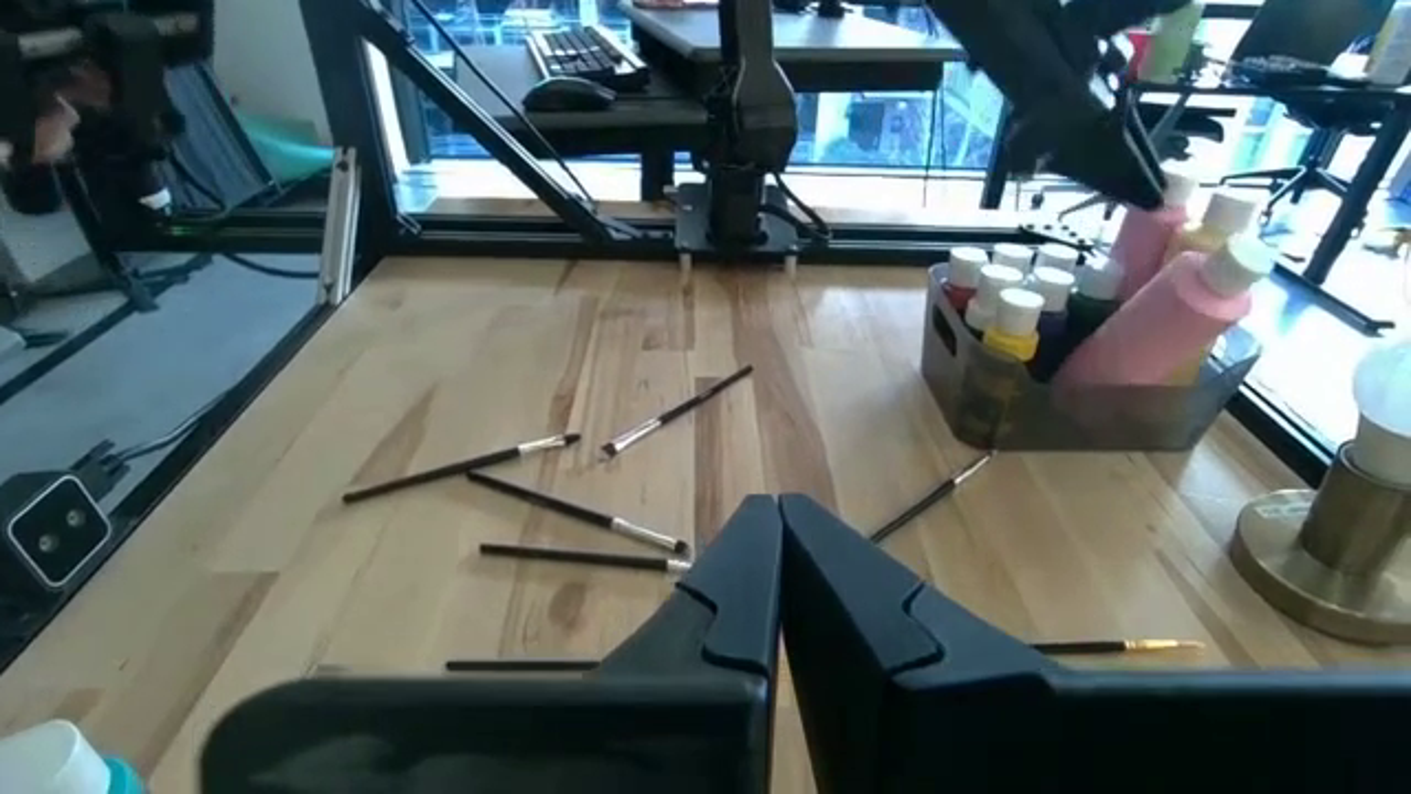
The breadth of the bottle at column 1169, row 323 is about 0.051 m.
The Euclidean distance from the thin paintbrush at column 541, row 499 to the bottle at column 1169, row 323 measures 0.399 m.
